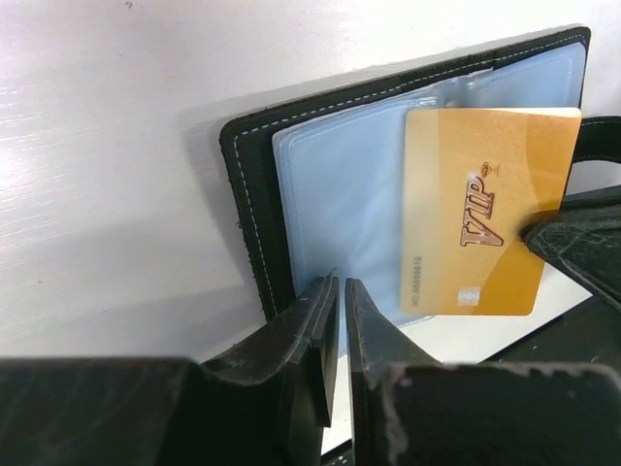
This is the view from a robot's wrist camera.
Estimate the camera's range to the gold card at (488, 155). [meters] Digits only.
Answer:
0.138
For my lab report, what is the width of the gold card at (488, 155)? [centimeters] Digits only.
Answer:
5.2
